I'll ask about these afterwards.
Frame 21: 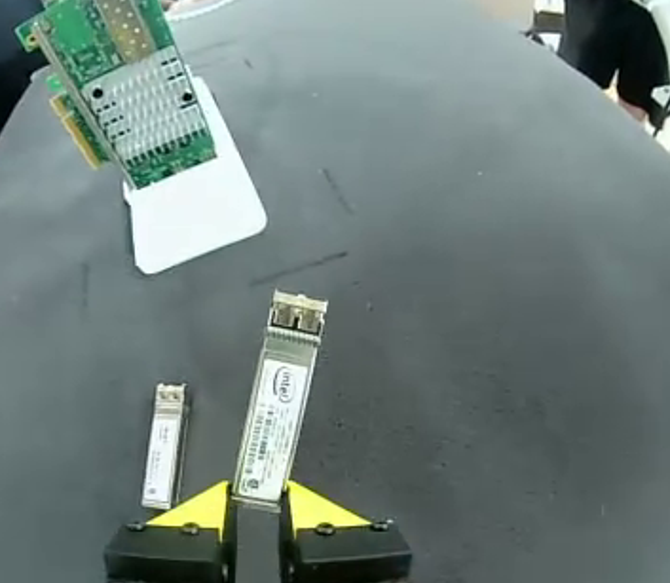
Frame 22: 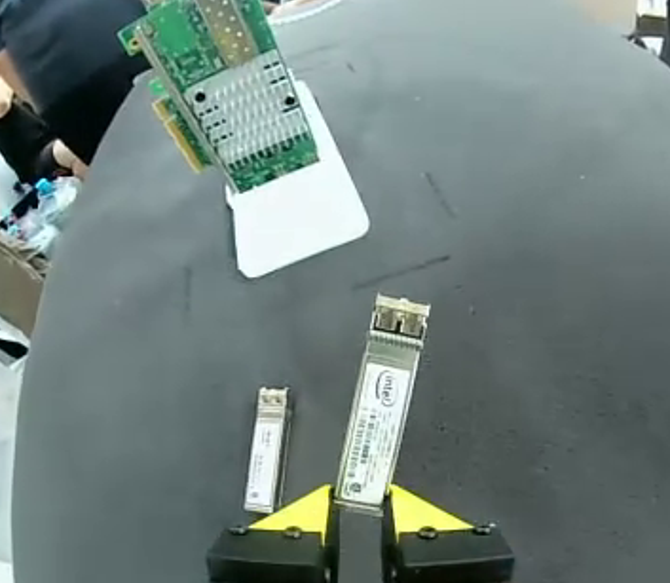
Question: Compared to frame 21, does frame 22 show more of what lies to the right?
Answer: No.

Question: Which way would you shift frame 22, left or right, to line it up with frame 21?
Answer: Left.

